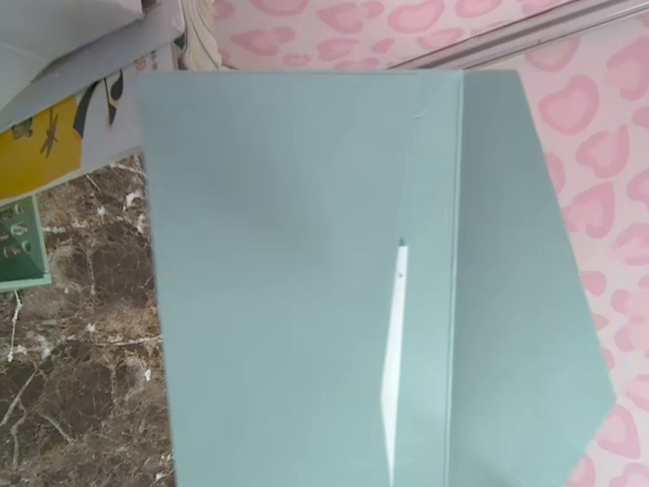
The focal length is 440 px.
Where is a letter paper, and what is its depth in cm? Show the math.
Location: (395, 363)
Edges: (386, 456), (399, 247)
Apparent size = √((399 - 386)² + (456 - 247)²) = 209 px
Actual size ≈ 7.5 cm
Distance from the camera = focal length · actual size / apparent size = 440 · 7.5 / 209 = 15.8 cm
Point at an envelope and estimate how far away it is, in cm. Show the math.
Location: (304, 335)
Edges: (165, 368), (593, 326)
Apparent size = √((593 - 165)² + (368 - 326)²) = 430 px
Actual size ≈ 15.4 cm
Distance from the camera = focal length · actual size / apparent size = 440 · 15.4 / 430 = 15.8 cm
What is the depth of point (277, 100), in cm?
14.3
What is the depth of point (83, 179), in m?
0.41
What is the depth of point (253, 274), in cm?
15.2
